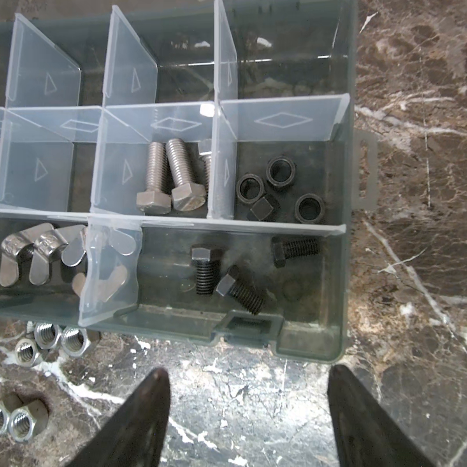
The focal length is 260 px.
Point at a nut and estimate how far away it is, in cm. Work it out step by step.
Location: (28, 419)
Endpoints: (19, 407), (37, 434)
Size in pixels = sqrt((37 - 19)**2 + (434 - 407)**2) = 32 px
Real size ~ 2.4 cm
Depth = focal length * real size / size in pixels = 260 * 2.4 / 32 = 19.5 cm
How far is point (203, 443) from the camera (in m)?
0.192
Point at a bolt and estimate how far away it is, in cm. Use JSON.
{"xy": [189, 193], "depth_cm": 18.2}
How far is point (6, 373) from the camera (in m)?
0.225
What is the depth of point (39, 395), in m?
0.219
